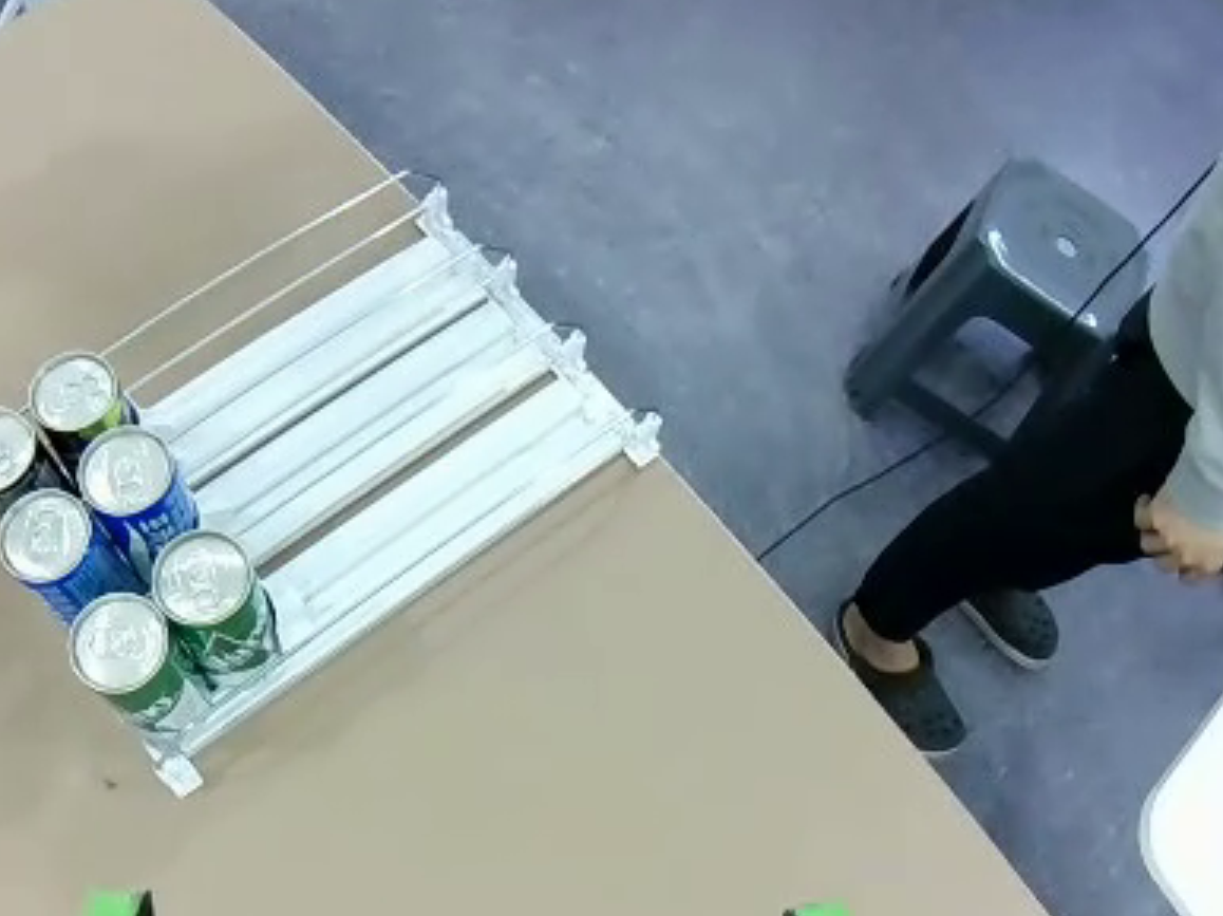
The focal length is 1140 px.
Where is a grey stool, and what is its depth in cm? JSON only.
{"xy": [1021, 280], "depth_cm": 136.1}
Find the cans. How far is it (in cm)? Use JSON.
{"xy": [109, 565], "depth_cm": 60.3}
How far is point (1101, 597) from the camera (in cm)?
171.4
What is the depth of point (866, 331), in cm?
180.6
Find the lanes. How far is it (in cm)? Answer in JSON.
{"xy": [391, 391], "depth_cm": 74.7}
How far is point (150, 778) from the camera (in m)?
0.673
